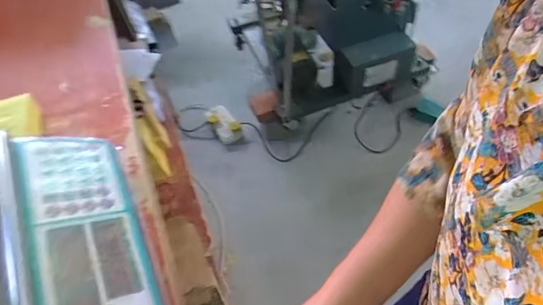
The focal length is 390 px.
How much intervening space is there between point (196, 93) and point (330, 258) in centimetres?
101.5

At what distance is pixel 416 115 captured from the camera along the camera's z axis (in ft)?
5.445

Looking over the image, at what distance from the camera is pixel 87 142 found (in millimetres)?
514

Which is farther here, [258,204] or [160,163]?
[258,204]

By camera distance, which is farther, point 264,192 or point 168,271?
point 264,192

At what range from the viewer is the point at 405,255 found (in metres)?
0.386

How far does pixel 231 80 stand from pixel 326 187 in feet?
2.480

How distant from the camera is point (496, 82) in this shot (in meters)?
0.245

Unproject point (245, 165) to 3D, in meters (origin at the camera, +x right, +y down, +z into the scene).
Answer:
(-0.101, 0.052, 1.567)

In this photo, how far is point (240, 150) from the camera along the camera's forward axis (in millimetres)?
1631

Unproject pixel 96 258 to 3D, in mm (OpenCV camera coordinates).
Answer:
(-177, 108, 415)

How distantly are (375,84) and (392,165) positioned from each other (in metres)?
0.341

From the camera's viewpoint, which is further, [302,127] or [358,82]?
[302,127]

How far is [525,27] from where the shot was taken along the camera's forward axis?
220mm

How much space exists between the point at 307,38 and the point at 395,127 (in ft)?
1.732

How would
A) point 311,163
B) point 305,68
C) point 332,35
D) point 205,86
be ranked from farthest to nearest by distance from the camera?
1. point 205,86
2. point 311,163
3. point 305,68
4. point 332,35

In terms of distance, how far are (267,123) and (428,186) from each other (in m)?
1.173

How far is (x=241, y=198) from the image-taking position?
58.41 inches

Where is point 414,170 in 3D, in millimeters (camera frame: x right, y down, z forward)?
(154, 19, 408)

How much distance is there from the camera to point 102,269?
1.345 feet

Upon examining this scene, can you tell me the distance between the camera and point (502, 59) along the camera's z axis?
23.6cm

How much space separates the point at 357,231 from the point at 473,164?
1204 millimetres

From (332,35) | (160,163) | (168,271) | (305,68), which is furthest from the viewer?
(305,68)
